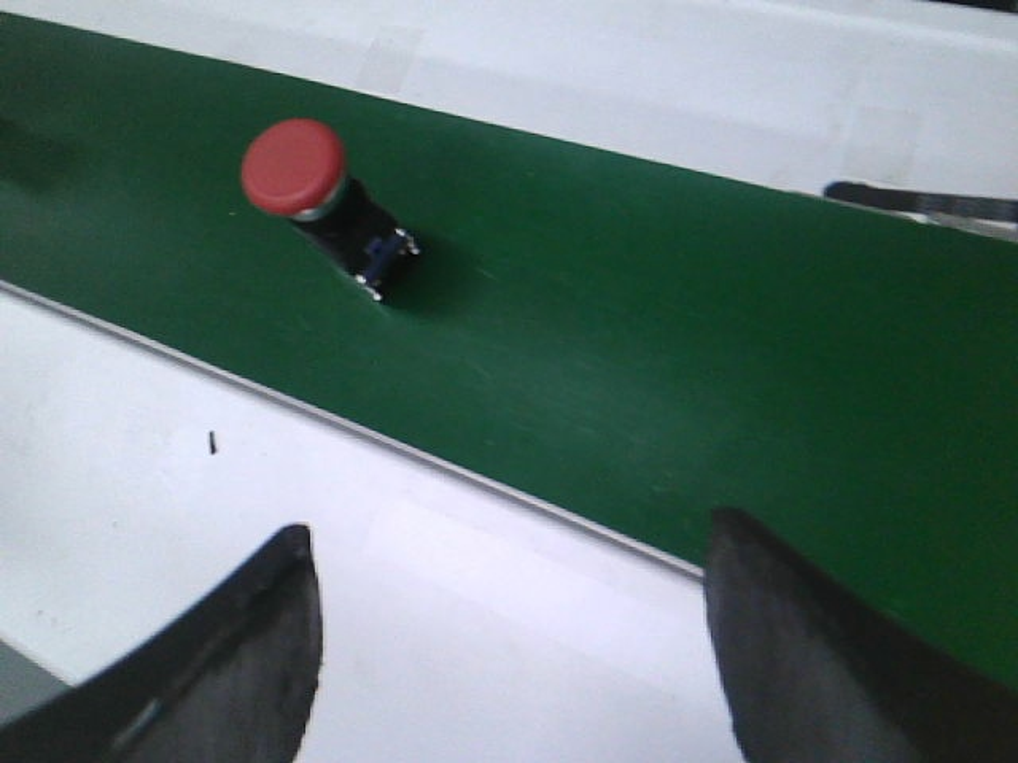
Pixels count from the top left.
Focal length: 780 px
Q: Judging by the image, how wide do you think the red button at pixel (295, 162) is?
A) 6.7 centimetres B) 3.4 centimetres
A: B
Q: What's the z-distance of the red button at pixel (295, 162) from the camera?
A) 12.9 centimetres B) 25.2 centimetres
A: B
